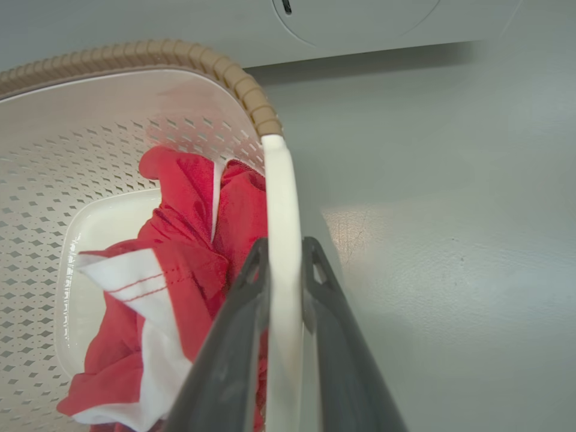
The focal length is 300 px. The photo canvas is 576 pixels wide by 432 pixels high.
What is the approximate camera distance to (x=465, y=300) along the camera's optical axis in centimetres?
21.2

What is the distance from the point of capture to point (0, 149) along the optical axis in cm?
20.7

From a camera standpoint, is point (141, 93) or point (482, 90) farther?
point (482, 90)

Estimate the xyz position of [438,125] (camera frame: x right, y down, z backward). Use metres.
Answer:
(0.127, -0.077, -0.252)

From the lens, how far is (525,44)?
0.814 ft

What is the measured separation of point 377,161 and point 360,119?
44 mm

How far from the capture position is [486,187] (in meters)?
0.228

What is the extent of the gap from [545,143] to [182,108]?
0.266m

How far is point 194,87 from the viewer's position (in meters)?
0.156

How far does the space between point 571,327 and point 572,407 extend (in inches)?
2.09

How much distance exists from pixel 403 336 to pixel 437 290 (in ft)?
0.143

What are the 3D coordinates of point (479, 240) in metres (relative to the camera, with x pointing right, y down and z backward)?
(0.147, 0.019, -0.220)

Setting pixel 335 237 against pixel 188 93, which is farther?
pixel 335 237

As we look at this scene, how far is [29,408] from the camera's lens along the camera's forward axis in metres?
0.208

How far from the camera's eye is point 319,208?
0.259 metres

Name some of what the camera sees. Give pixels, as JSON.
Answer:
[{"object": "garment", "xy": [183, 269]}, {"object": "bar", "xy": [279, 179]}]

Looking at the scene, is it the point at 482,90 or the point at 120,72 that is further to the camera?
the point at 482,90

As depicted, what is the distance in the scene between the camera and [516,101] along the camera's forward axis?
0.784ft
